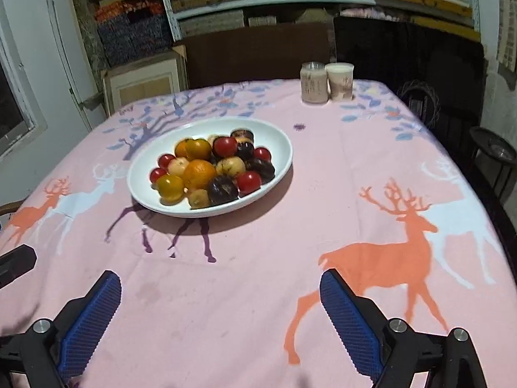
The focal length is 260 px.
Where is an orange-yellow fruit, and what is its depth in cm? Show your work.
Location: (197, 175)
Opposite edges: (187, 189), (207, 162)
Apparent size = sqrt((207 - 187)**2 + (189 - 162)**2) = 34 px
True size ~ 4.5 cm
Depth = focal length * true size / apparent size = 260 * 4.5 / 34 = 34.4 cm
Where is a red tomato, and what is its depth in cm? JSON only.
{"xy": [248, 181], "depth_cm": 32.2}
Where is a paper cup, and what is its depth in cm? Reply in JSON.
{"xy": [339, 72], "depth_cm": 48.8}
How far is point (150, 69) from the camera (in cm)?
140.6
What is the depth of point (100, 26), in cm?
137.5
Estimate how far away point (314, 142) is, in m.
0.422
